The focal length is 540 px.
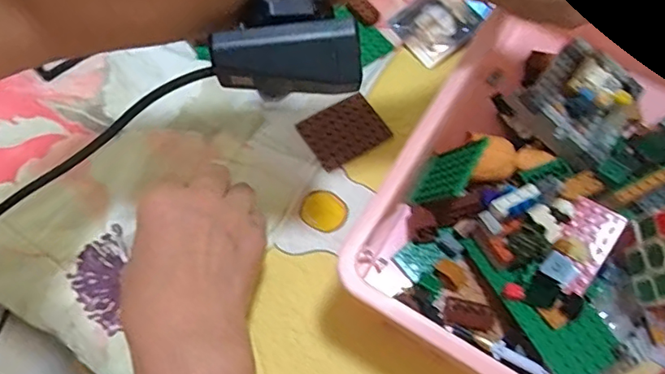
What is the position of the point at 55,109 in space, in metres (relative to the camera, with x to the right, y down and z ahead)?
(-0.213, -0.060, 0.417)

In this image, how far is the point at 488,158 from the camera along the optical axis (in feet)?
1.265

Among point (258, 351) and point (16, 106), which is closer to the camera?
point (258, 351)

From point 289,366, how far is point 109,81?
0.264m

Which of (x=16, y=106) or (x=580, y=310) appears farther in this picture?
(x=16, y=106)

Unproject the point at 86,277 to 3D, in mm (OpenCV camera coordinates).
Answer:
(-165, 61, 364)

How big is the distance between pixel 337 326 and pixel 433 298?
68mm

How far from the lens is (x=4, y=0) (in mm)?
205

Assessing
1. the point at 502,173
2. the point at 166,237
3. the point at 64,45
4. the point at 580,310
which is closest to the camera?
the point at 64,45

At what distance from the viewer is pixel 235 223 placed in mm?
319

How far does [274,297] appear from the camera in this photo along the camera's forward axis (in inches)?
14.58

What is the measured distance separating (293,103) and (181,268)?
0.609 feet

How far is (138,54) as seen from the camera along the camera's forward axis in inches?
17.76

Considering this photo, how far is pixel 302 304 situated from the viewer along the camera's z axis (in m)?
0.369

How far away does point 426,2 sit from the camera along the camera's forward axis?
1.572ft

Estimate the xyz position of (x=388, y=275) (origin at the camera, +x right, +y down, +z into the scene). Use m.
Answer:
(0.039, 0.061, 0.377)

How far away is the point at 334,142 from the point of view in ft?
1.386

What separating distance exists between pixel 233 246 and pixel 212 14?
0.129 metres

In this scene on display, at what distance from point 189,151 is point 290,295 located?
0.434 feet

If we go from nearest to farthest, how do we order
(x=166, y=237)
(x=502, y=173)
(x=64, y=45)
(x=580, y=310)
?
(x=64, y=45) → (x=166, y=237) → (x=580, y=310) → (x=502, y=173)

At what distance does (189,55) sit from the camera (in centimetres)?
45.3

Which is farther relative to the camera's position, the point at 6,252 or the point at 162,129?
the point at 162,129

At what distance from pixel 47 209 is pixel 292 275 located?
17.8 centimetres
